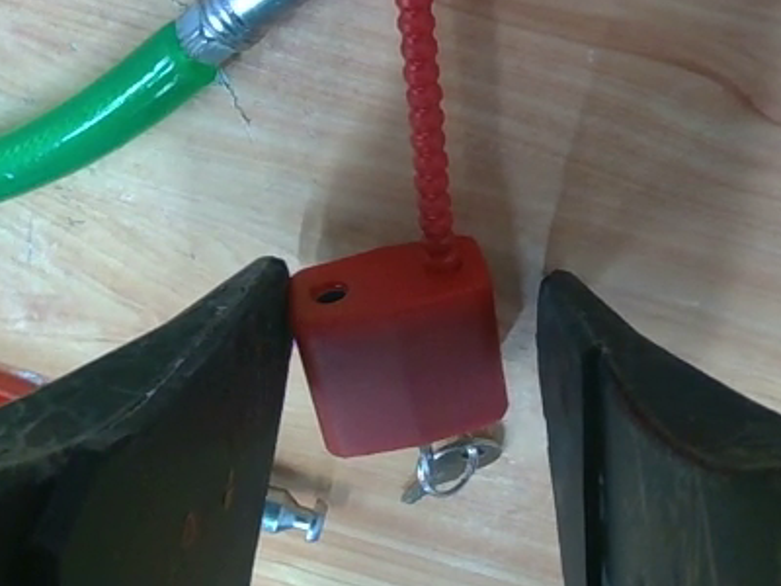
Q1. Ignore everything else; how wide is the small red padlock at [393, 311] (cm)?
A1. ~3.1 centimetres

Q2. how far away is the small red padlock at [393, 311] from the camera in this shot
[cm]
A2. ~13.2 centimetres

